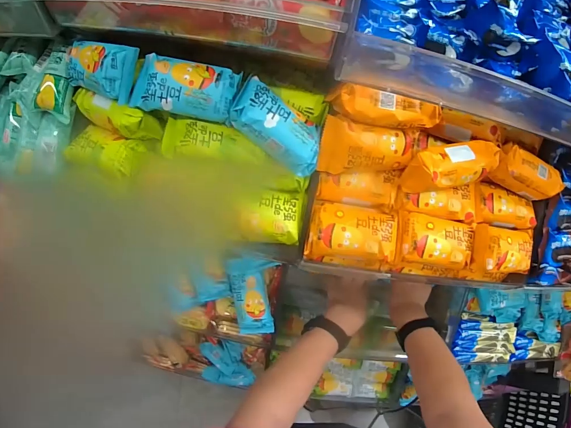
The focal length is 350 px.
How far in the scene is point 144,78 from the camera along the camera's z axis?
0.312 meters

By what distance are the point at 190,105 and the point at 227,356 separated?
0.499m

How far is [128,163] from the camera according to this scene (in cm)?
34.5

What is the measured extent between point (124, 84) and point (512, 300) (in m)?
0.659

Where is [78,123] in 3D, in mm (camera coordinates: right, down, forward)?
(-263, -101, 375)

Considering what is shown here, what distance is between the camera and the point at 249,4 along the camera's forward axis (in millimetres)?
224

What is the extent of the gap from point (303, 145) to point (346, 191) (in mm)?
78

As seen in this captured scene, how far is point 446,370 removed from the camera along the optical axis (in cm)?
36.8

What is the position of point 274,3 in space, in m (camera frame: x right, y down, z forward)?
(-0.013, -0.150, 0.223)

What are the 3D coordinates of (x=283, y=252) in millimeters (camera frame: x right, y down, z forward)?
(-4, 57, 516)

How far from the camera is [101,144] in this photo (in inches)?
13.44

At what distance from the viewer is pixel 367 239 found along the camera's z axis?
1.186 ft

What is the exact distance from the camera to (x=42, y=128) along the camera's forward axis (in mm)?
338

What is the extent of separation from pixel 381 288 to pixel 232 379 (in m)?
0.351

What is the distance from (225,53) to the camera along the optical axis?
1.180 ft

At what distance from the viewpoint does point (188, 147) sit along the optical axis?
334 mm

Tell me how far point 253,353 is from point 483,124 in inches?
22.67
